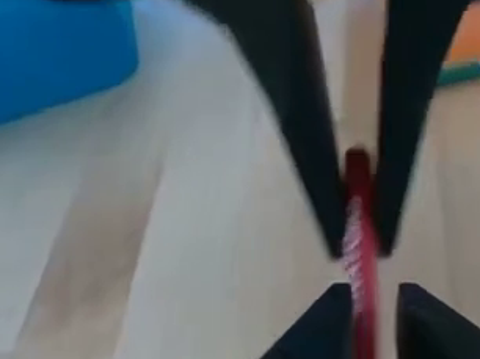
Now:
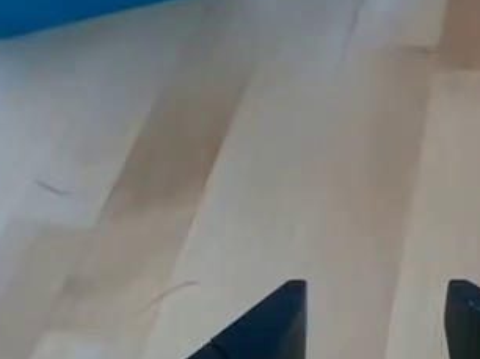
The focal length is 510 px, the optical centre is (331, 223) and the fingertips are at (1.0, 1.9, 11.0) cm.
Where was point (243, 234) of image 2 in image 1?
[174, 333]
